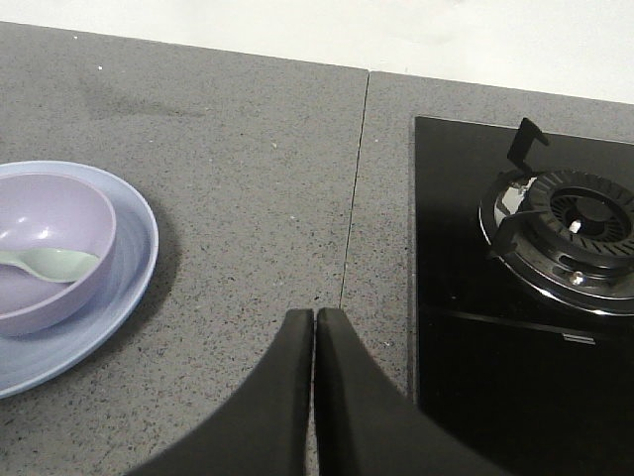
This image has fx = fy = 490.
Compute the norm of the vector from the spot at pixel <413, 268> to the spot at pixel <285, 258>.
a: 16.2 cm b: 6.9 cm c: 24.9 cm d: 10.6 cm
d
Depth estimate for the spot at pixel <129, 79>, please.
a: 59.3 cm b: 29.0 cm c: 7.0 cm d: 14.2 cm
a
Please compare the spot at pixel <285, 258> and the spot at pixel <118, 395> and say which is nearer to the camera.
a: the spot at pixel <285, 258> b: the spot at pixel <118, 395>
b
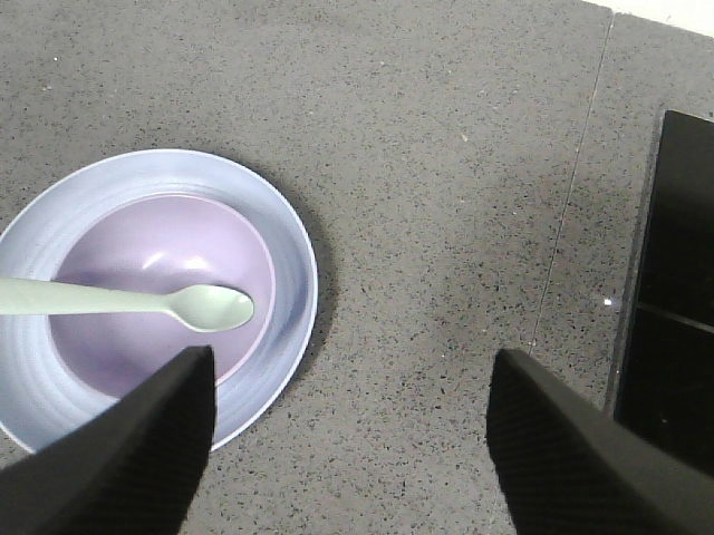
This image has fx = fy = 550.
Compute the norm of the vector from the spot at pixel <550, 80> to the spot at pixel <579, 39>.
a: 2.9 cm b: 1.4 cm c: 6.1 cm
c
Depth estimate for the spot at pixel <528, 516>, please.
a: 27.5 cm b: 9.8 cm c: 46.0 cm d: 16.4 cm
b
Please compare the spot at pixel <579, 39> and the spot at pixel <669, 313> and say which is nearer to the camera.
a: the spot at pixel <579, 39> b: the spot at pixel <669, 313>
b
